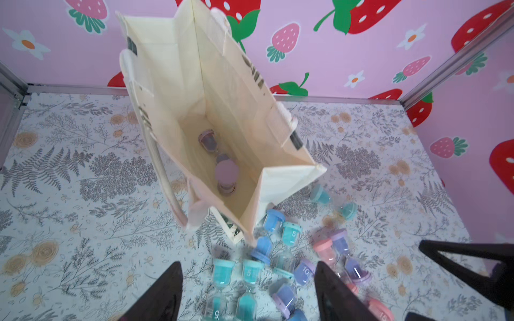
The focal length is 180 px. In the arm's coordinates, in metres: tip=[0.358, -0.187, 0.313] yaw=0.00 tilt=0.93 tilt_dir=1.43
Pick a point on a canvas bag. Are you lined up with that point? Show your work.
Canvas bag: pixel (197, 87)
Spot straight below the gripper: (225, 260)
Offset right in the picture ≈ -0.078 m
Offset up in the picture ≈ 0.297 m
Picture right, in the arm's axes = (cos(yaw), sin(yaw)) = (cos(0.00), sin(0.00)) = (1.000, 0.000)
Picture up, in the arm's axes = (-sin(yaw), cos(yaw)) = (0.000, 1.000)
Move = offset right × picture right + offset up × picture up = -0.078 × (1.000, 0.000) + 0.297 × (0.000, 1.000) = (-0.078, 0.297) m
Goal = tip + move = (0.358, -0.187) + (-0.078, 0.297) = (0.280, 0.110) m
Distance to move = √((-0.078)² + 0.297²) = 0.307 m
Lined up (within 0.02 m)? 0.307 ≥ 0.02, so no
